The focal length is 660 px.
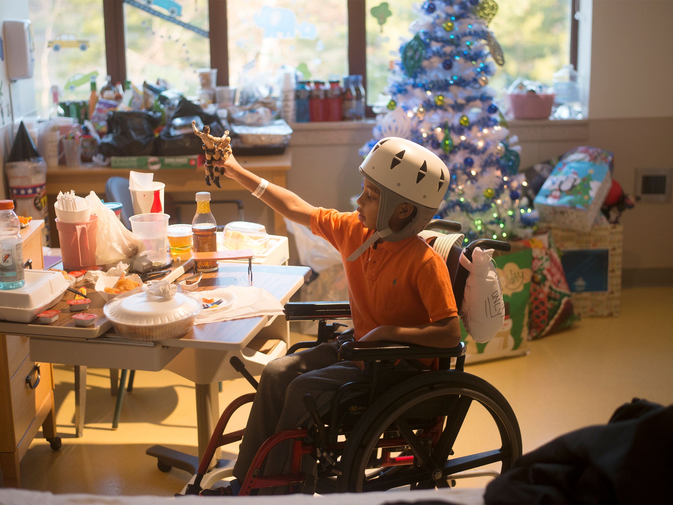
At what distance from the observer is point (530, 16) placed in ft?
13.9

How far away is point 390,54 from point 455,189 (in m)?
1.14

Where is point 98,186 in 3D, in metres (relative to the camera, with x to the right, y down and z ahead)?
(-1.28, -0.36, 3.54)

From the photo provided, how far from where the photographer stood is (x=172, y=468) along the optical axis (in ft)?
7.94

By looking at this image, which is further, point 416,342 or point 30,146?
point 30,146

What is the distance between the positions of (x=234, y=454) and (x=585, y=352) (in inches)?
74.2

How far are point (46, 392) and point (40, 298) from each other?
0.90 meters

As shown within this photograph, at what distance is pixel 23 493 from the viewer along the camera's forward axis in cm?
119

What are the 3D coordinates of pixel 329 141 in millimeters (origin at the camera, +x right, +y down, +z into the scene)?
(-46, -689, 4094)

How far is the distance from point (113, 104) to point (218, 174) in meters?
2.02

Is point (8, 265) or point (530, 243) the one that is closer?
point (8, 265)

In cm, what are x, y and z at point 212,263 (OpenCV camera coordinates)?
(-40, 4, 211)

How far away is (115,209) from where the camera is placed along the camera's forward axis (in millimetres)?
2293

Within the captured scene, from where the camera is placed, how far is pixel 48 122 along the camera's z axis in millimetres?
3572

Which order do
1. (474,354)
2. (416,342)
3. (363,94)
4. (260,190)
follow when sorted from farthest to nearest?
1. (363,94)
2. (474,354)
3. (260,190)
4. (416,342)

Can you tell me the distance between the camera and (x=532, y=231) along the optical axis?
3457mm

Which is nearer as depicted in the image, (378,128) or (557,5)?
(378,128)

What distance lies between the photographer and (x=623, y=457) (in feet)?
3.49

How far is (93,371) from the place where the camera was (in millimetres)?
3215

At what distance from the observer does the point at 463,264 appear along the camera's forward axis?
5.81 feet

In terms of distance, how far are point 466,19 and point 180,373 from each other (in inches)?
91.5

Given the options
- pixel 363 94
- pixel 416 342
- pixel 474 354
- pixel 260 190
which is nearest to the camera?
pixel 416 342

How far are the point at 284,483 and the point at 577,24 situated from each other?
12.2 feet
